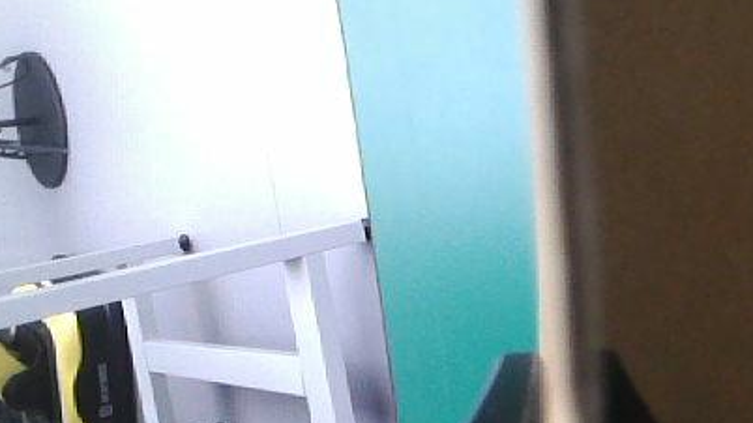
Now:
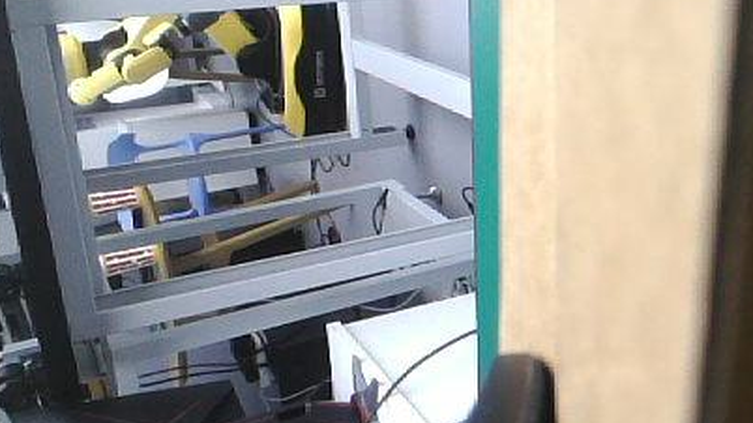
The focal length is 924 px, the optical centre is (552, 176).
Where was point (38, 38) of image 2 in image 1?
out of view
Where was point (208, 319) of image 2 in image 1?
out of view
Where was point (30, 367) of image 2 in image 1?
out of view
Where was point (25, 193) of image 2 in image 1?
out of view
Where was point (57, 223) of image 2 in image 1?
out of view
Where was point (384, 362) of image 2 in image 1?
out of view
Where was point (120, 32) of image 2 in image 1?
out of view
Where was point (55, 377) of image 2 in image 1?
out of view
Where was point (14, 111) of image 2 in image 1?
out of view
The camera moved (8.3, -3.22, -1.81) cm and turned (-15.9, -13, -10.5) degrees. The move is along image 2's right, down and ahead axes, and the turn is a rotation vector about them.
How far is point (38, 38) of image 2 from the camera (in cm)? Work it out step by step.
Same point in image 1: out of view, so can't triangulate
Estimated depth ~ 153.2 cm
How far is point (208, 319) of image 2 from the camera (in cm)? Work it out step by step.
Same point in image 1: out of view, so can't triangulate
Estimated depth ~ 171.6 cm
